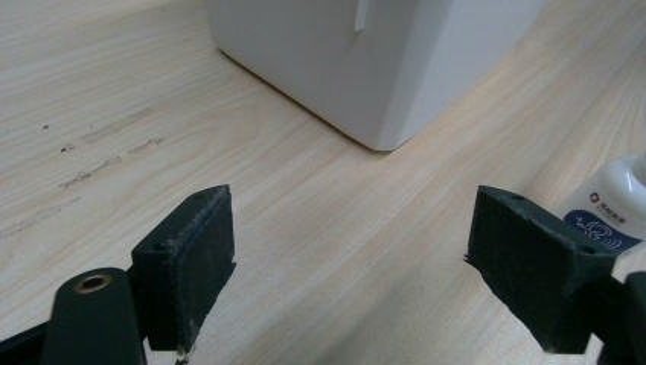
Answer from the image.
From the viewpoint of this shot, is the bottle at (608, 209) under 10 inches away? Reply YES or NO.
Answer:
YES
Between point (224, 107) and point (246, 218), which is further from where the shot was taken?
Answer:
point (224, 107)
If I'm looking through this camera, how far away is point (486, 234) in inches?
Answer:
3.6 inches
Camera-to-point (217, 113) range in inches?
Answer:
7.8 inches
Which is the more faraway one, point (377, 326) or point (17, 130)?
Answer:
point (17, 130)
